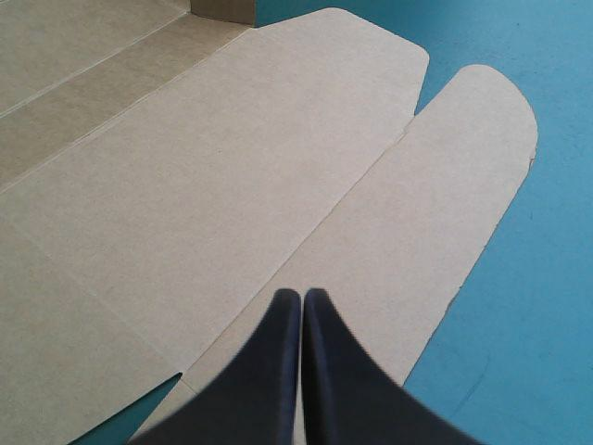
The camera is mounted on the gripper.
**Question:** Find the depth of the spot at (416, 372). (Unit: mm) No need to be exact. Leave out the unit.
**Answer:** 260

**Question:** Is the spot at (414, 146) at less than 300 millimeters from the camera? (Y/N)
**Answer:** N

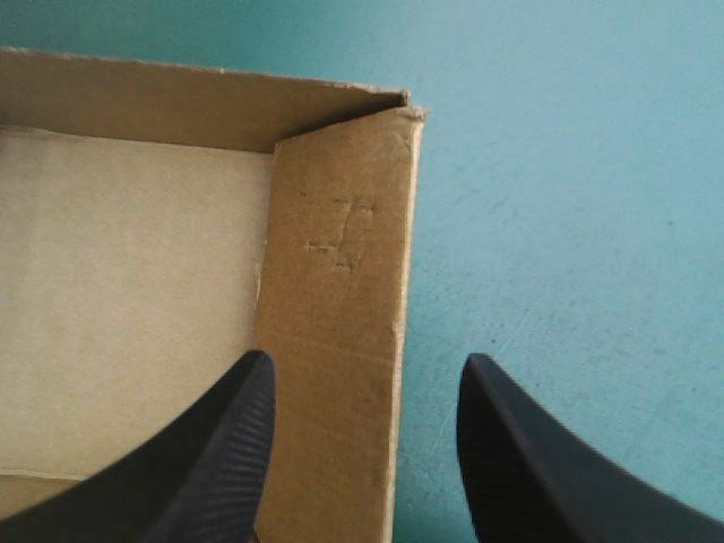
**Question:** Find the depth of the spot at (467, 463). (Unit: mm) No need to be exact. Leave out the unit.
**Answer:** 112

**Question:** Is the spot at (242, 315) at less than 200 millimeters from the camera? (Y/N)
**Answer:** N

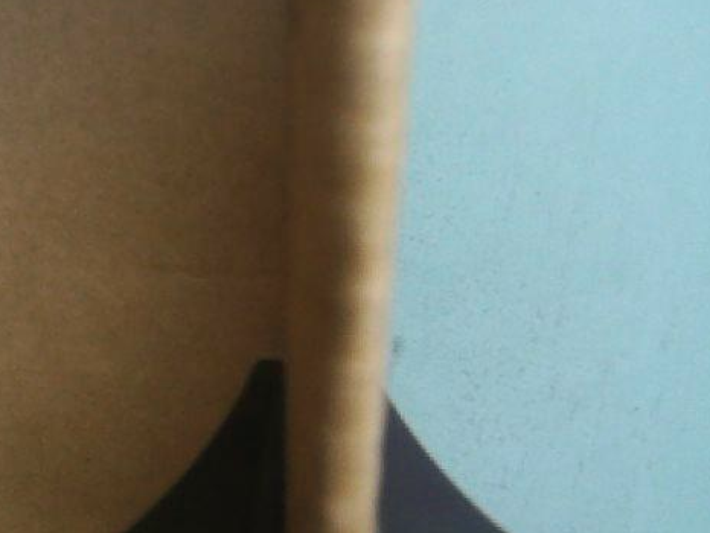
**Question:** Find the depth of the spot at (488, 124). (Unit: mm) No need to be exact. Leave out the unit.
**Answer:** 426

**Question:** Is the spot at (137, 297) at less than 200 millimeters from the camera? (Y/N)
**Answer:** Y

